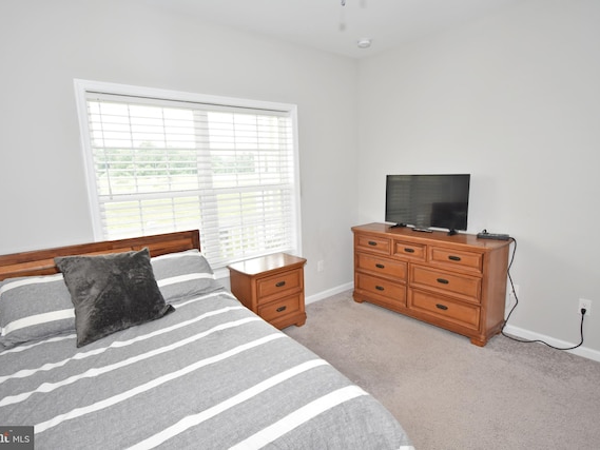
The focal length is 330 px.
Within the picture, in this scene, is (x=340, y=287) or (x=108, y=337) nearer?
(x=108, y=337)

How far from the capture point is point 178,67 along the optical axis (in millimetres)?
2533

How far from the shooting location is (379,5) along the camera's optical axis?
248 centimetres

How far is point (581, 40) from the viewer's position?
229cm

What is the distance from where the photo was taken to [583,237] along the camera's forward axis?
2408mm

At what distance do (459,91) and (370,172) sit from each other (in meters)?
1.21

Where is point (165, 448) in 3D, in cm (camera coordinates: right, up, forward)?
(-41, -68, 98)

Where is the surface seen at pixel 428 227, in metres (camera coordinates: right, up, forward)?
(1.25, -0.02, 3.16)

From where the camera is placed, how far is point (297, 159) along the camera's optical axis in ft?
10.9

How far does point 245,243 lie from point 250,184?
568 mm

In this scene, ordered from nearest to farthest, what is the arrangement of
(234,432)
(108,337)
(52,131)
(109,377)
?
(234,432) < (109,377) < (108,337) < (52,131)

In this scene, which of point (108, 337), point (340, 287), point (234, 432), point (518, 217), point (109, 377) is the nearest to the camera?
point (234, 432)

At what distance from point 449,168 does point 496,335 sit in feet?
5.09

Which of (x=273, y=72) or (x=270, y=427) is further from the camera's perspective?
(x=273, y=72)

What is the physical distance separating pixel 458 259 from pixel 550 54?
168 centimetres

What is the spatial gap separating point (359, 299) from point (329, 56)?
8.70ft

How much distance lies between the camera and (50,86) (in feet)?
6.80

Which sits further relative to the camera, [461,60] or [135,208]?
[461,60]

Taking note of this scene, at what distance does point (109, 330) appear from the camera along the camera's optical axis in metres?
1.71

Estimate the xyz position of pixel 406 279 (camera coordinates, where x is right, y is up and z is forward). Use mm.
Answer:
(1011, -522, 3090)

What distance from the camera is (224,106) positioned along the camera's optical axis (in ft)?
9.26

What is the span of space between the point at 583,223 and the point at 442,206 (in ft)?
3.25

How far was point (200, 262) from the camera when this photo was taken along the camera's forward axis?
237 cm
